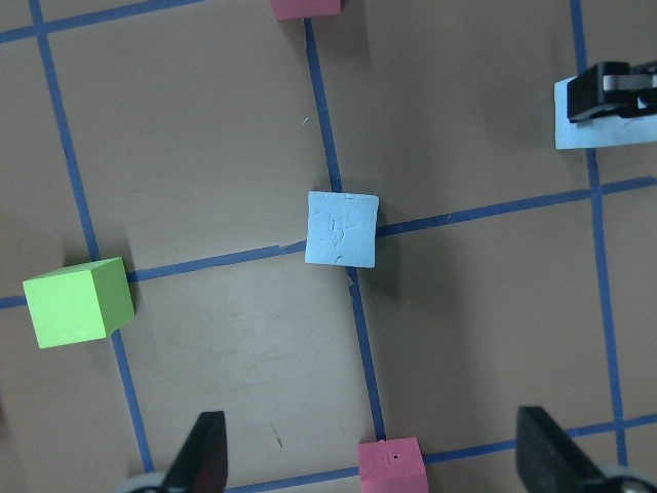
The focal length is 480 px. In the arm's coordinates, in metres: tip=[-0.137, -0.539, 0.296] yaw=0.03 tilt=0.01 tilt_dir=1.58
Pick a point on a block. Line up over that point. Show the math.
Block: at (78, 303)
Going straight down, the gripper lands at: (346, 276)
Gap right in the picture ≈ -0.230 m
Gap up in the picture ≈ -0.010 m
Picture right, in the arm's axes = (cos(yaw), sin(yaw)) = (cos(0.03), sin(0.03)) = (1.000, 0.030)
Picture up, in the arm's axes = (-sin(yaw), cos(yaw)) = (-0.030, 1.000)
Move = gap right · picture right + gap up · picture up = -0.230 · (1.000, 0.030) + (-0.010) · (-0.030, 1.000) = (-0.230, -0.017) m
New position = tip + move = (-0.137, -0.539) + (-0.230, -0.017) = (-0.367, -0.556) m
Distance to move = √((-0.230)² + (-0.017)²) = 0.231 m
Lined up already (within 0.02 m)? 0.231 ≥ 0.02, so no
